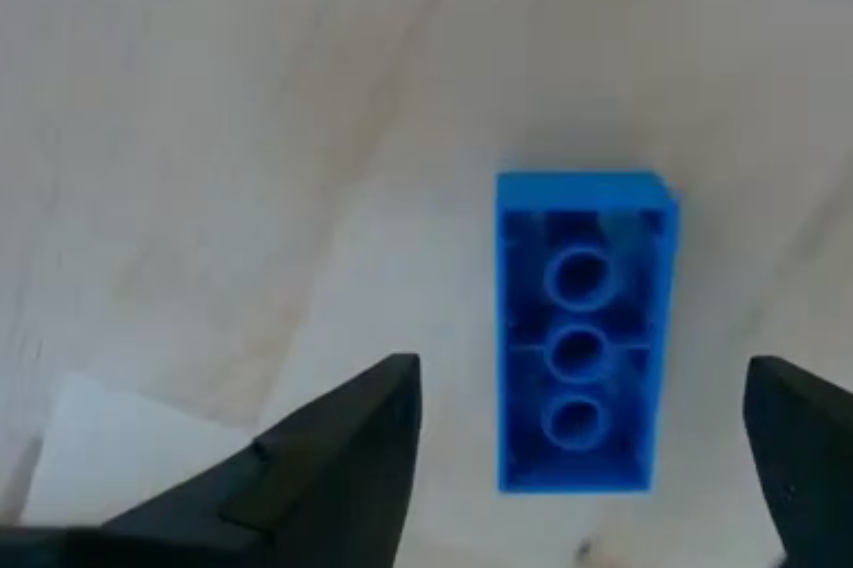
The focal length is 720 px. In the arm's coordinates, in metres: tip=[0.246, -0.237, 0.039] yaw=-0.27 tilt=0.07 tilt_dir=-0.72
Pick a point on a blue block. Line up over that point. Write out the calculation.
Blue block: at (586, 224)
Where the gripper would land: (574, 304)
Gap right in the picture ≈ 0.003 m
Gap up in the picture ≈ 0.015 m
Picture right, in the arm's axes = (cos(yaw), sin(yaw)) = (cos(-0.27), sin(-0.27)) = (0.964, -0.267)
Picture up, in the arm's axes = (-sin(yaw), cos(yaw)) = (0.267, 0.964)
Move = gap right × picture right + gap up × picture up = 0.003 × (0.964, -0.267) + 0.015 × (0.267, 0.964) = (0.007, 0.014) m
Goal = tip + move = (0.246, -0.237) + (0.007, 0.014) = (0.253, -0.223) m
Distance to move = √(0.007² + 0.014²) = 0.016 m
Lined up already (within 0.02 m)? 0.016 < 0.02, so yes
